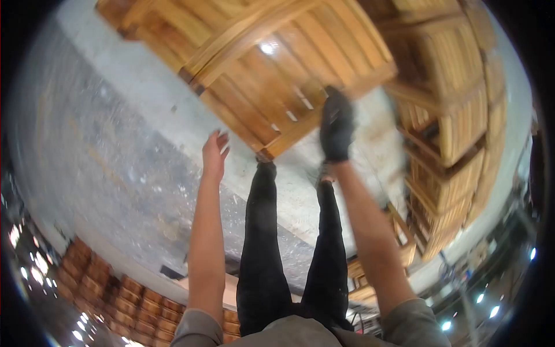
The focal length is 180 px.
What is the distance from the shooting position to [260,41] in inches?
12.74

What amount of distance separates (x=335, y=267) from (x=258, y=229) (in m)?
0.301

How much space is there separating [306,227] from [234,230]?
1.864 feet

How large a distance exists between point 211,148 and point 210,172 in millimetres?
63

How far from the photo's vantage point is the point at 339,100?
31.7 cm

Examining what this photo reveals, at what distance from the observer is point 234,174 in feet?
3.452

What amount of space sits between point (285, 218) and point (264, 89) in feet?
3.405

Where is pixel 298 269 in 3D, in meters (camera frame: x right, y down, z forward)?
(0.278, 1.000, 1.699)

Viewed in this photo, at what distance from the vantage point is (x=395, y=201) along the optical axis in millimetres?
1218

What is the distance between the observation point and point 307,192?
1.144 m

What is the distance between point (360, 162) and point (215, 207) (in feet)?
3.070

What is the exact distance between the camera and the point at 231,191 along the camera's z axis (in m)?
1.131

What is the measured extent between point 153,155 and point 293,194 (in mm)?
959

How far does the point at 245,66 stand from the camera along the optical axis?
354 mm

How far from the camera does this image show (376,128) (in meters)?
0.888

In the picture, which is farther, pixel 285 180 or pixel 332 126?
pixel 285 180

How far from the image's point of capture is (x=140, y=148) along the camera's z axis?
91.7 centimetres

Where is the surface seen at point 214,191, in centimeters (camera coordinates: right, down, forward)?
(-13.8, 3.8, 41.2)

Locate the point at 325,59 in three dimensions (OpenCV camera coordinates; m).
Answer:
(0.128, -0.278, 0.347)
